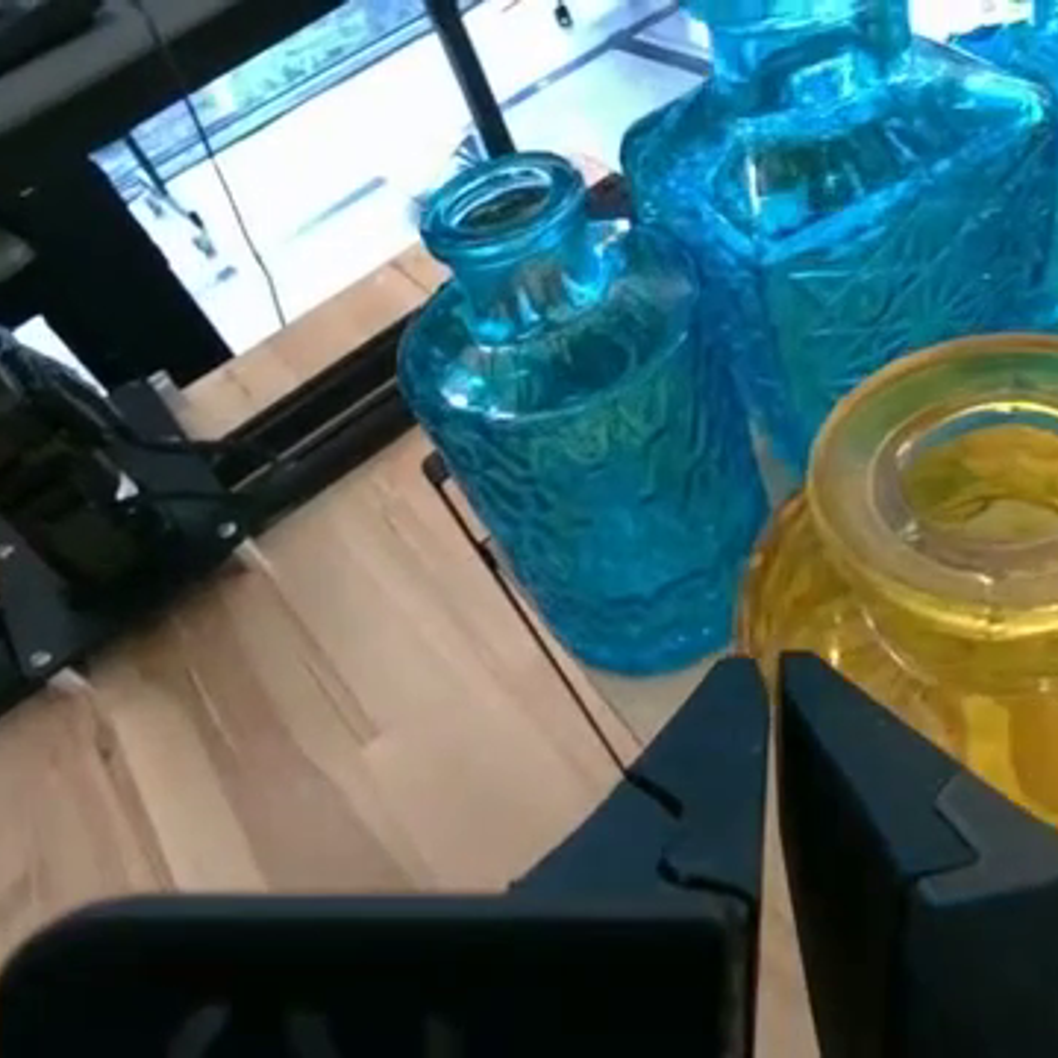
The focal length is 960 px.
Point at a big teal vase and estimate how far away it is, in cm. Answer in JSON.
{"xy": [847, 174], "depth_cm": 16.7}
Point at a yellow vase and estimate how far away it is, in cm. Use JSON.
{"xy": [1018, 562], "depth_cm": 10.5}
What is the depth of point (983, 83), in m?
0.173
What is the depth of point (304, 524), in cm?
52.5
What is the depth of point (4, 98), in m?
0.717
